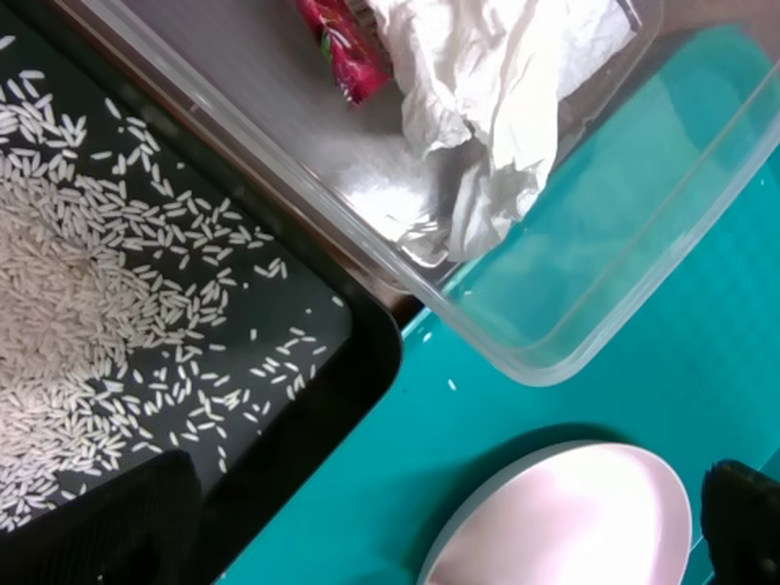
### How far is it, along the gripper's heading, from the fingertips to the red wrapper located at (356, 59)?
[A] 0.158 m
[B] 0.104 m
B

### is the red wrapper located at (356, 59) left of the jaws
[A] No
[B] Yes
B

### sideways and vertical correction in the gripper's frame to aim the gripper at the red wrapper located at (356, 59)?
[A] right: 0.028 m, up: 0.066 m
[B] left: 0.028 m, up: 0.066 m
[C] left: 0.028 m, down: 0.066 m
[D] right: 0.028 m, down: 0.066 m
B

